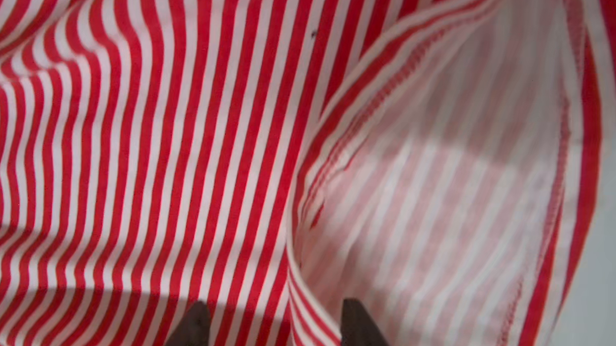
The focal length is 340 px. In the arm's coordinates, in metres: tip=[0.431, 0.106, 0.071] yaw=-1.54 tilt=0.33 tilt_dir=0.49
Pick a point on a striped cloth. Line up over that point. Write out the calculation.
Striped cloth: pixel (126, 99)
Spot straight below the gripper: (286, 243)
Offset right in the image ~ -0.072 m
Offset up in the image ~ 0.052 m
Image right, in the arm's axes = (cos(yaw), sin(yaw)) = (cos(-1.54), sin(-1.54)) = (0.031, -1.000)
Image up, in the arm's axes = (-sin(yaw), cos(yaw)) = (1.000, 0.031)
Move = offset right * image right + offset up * image up = -0.072 * (0.031, -1.000) + 0.052 * (1.000, 0.031) = (0.050, 0.074) m
New position = tip + move = (0.431, 0.106) + (0.050, 0.074) = (0.481, 0.180) m
Length of the move = sqrt(0.050**2 + 0.074**2) = 0.089 m
Lined up already (within 0.02 m)? 0.089 >= 0.02, so no
